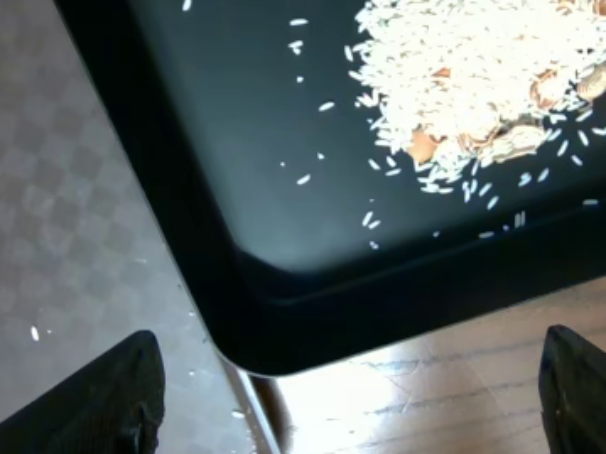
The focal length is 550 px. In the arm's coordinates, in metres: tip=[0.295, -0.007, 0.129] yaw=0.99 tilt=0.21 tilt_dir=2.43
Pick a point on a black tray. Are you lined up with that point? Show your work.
Black tray: at (306, 297)
Spot straight below the gripper: (333, 188)
Error right in the image ≈ -0.012 m
Error up in the image ≈ -0.051 m
Image right, in the arm's axes = (cos(yaw), sin(yaw)) = (cos(0.99), sin(0.99)) = (0.549, 0.836)
Image up, in the arm's axes = (-sin(yaw), cos(yaw)) = (-0.836, 0.549)
Move = error right × image right + error up × image up = -0.012 × (0.549, 0.836) + (-0.051) × (-0.836, 0.549) = (0.036, -0.038) m
Target = tip + move = (0.295, -0.007) + (0.036, -0.038) = (0.331, -0.045) m
Distance to move = √(0.036² + (-0.038)²) = 0.052 m
Lined up (within 0.02 m)? 0.052 ≥ 0.02, so no
